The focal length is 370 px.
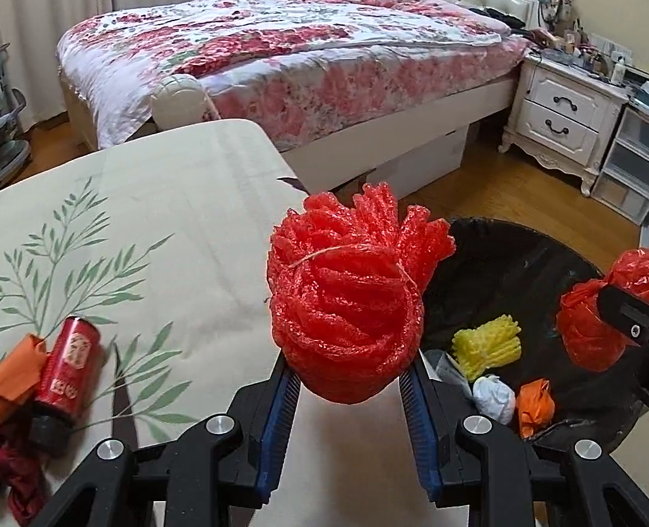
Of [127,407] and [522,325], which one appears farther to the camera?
[522,325]

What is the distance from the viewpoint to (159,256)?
0.228 metres

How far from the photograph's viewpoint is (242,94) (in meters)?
0.628

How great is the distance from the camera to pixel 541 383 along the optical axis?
1.031ft

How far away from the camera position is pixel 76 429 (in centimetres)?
14.0

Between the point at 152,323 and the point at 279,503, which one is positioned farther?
the point at 152,323

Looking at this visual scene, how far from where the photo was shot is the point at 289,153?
80.7 centimetres

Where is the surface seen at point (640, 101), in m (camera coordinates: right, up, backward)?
(1.382, 0.732, -1.079)

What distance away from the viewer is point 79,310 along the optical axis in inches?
7.56

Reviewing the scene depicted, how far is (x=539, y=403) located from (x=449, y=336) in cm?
12.7

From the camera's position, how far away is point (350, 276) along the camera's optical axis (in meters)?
0.096

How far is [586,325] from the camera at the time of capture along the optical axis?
152 mm

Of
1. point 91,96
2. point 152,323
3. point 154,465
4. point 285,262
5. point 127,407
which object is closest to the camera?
point 154,465

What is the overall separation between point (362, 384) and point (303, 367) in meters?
0.016

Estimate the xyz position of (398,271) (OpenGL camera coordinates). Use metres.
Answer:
(0.020, -0.002, -0.099)

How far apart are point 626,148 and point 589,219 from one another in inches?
16.71

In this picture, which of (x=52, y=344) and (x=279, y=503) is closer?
(x=279, y=503)

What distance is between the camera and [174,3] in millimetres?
2214

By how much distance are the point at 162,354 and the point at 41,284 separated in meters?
0.123

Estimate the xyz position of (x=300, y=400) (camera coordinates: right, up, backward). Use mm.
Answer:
(-12, -64, -165)

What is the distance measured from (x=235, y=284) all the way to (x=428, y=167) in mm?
1323

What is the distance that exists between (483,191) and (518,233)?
121.9 cm

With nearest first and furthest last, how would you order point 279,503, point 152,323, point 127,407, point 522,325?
point 279,503
point 127,407
point 152,323
point 522,325
